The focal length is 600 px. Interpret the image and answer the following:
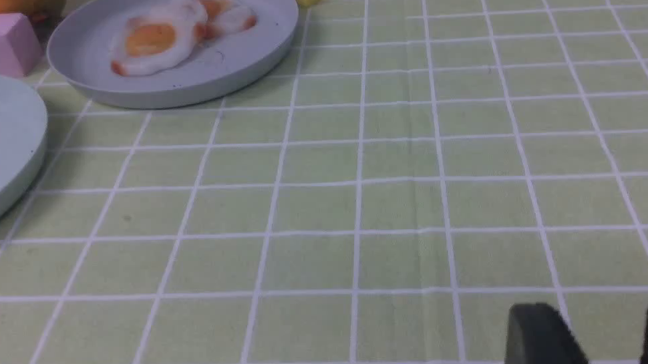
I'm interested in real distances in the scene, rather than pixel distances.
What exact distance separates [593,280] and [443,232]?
0.248ft

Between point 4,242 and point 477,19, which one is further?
point 477,19

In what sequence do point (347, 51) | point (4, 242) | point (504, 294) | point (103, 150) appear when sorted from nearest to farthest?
point (504, 294), point (4, 242), point (103, 150), point (347, 51)

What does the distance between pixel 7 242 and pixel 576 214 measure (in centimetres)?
30.7

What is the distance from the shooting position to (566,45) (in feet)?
1.44

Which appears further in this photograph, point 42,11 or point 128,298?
point 42,11

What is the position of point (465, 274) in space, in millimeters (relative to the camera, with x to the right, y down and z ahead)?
(69, 45, 291)

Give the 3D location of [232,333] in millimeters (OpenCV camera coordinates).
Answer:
(-42, 70, 279)

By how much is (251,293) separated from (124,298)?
0.205ft

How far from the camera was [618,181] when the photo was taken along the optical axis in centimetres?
32.9

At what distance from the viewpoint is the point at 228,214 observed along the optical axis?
340 millimetres

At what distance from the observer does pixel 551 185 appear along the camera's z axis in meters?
0.33

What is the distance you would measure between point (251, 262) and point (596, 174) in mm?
197

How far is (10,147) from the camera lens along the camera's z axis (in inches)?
15.85

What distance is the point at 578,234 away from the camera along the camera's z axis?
303 mm

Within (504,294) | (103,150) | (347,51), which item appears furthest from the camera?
(347,51)

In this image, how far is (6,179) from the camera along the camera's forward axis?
377mm

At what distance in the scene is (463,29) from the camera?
18.65 inches

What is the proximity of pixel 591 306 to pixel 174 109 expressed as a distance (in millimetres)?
294

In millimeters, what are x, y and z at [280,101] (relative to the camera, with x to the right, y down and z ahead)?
(-30, -55, 421)

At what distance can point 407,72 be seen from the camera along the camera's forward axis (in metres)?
0.43

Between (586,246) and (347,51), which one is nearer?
(586,246)

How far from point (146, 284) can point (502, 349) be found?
0.573 feet
